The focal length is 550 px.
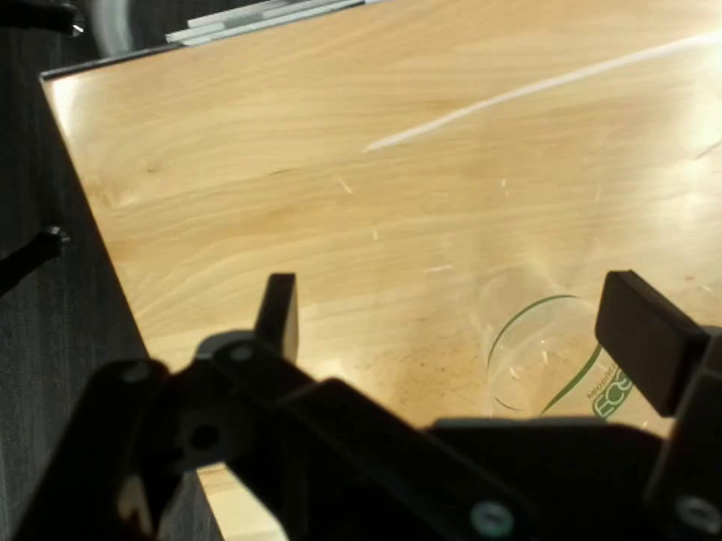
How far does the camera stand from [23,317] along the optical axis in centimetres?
138.9

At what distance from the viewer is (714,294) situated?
33.1 centimetres

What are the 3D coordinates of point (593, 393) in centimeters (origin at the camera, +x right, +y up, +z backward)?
(15.0, -8.0, -35.7)

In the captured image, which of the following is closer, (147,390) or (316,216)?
(147,390)

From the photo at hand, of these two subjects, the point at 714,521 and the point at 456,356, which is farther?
the point at 456,356

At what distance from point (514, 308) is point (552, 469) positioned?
263 mm

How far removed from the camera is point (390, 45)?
0.304m

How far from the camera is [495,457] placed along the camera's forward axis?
84 mm

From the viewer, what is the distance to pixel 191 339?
35.4 centimetres

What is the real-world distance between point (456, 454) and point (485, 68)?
274 mm

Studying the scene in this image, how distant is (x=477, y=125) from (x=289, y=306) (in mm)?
219

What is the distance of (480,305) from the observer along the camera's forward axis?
0.341 metres

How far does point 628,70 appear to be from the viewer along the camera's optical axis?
306mm

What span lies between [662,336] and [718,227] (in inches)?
9.48

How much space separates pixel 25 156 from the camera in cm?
123.5

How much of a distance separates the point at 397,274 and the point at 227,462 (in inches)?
9.15

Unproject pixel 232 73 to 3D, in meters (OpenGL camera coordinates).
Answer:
(-0.072, 0.110, -0.309)

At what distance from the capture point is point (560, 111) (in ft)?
1.028

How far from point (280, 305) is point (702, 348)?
96 mm

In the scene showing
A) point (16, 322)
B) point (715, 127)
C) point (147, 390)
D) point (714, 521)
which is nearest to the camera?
point (714, 521)

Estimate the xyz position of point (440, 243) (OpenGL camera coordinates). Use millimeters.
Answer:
(48, 16, -333)

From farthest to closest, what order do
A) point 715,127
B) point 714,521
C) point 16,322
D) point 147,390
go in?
point 16,322, point 715,127, point 147,390, point 714,521

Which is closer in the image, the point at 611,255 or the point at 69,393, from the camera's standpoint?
the point at 611,255
